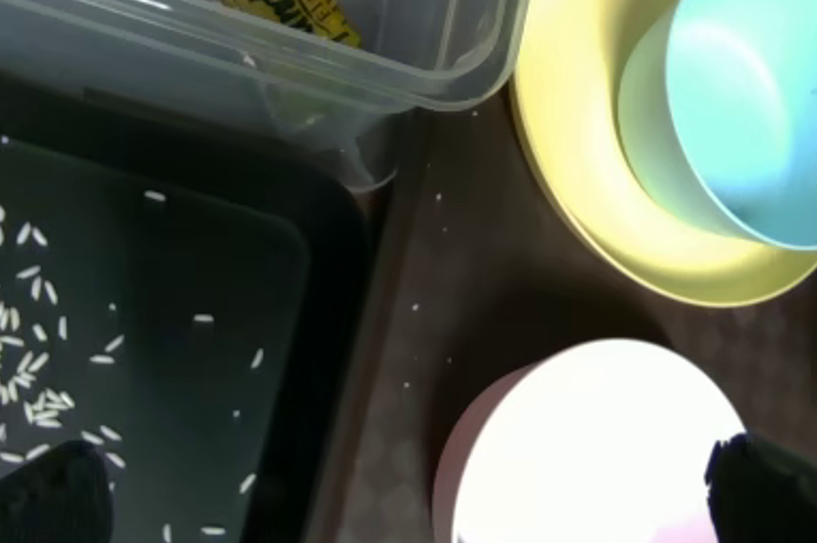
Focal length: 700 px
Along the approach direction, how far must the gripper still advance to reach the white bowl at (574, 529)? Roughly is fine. ~5 in
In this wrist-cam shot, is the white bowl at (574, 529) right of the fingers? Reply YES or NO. YES
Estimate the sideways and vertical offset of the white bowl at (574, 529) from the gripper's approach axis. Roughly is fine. 3 in right; 6 in down
